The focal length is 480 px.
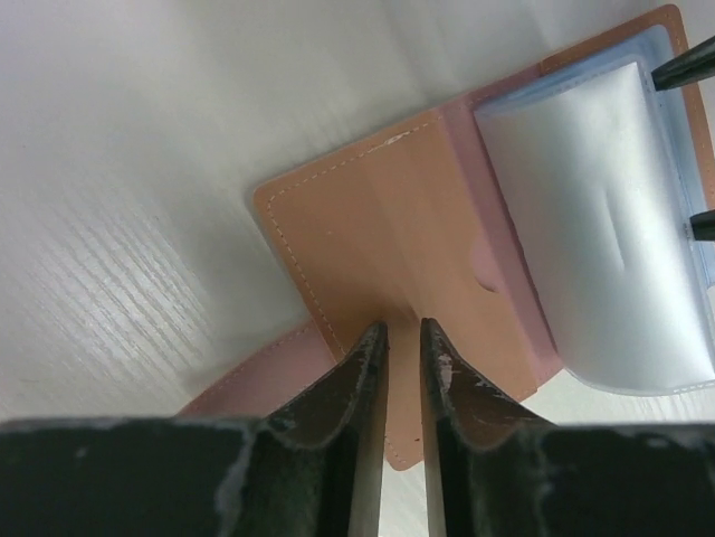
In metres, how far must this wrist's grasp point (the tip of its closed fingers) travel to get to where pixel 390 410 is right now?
0.031

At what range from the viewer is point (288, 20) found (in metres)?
0.135

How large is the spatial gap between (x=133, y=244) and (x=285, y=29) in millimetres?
71

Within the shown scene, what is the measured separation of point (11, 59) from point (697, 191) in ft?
0.678

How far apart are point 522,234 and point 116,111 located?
0.120 metres

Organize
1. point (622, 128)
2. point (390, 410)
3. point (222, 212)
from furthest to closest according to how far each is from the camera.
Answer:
point (390, 410) → point (222, 212) → point (622, 128)

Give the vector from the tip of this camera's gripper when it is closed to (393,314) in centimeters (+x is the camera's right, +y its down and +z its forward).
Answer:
(-0.2, -0.4, 0.5)

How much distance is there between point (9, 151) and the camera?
0.126 m

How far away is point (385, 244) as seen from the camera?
0.488ft

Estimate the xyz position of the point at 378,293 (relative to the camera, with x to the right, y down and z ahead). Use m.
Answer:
(0.007, 0.008, 0.151)

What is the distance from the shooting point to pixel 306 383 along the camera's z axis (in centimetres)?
15.1

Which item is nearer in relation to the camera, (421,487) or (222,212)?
(222,212)

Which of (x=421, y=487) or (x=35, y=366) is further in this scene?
(x=421, y=487)

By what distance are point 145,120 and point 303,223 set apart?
48 millimetres

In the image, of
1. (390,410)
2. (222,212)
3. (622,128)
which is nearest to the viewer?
(622,128)

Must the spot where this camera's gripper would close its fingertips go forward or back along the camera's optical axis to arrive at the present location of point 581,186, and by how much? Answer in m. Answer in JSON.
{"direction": "back", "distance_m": 0.024}

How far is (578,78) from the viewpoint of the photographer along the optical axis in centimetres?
11.8

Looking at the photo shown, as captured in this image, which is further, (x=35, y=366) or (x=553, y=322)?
(x=553, y=322)

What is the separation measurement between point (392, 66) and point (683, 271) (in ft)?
0.336

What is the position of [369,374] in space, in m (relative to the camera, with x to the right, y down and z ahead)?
(0.003, 0.022, 0.100)

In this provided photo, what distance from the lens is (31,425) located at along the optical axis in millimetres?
36

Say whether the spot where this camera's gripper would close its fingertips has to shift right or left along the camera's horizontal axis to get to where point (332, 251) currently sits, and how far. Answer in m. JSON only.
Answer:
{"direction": "left", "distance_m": 0.021}

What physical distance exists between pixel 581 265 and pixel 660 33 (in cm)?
8.5

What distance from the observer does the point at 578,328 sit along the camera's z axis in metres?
0.145

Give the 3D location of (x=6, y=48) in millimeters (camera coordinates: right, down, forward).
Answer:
(-82, -52, 122)

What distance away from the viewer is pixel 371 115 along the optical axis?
144mm

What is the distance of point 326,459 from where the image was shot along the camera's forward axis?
42 mm
